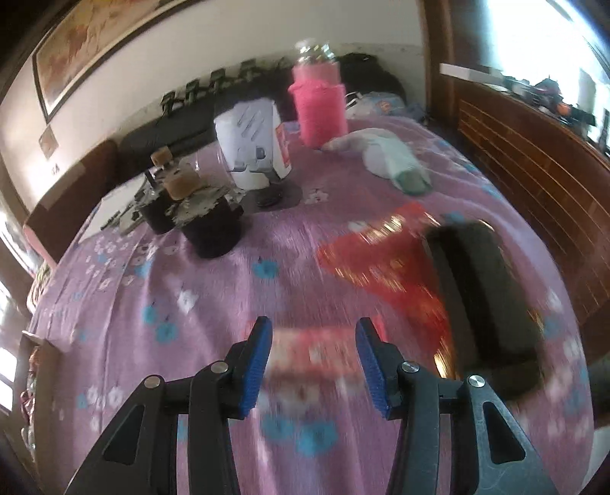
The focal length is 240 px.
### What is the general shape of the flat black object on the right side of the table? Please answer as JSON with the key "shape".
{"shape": "rectangular"}

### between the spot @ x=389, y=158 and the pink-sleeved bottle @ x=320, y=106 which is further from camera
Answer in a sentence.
The pink-sleeved bottle sits farther back.

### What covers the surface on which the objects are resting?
The surface is covered by a purple cloth with a floral pattern.

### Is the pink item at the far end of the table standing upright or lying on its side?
The pink item is standing upright.

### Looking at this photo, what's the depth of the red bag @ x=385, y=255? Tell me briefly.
Maybe 167 mm.

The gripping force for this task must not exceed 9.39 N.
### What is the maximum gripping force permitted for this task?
9.39 N

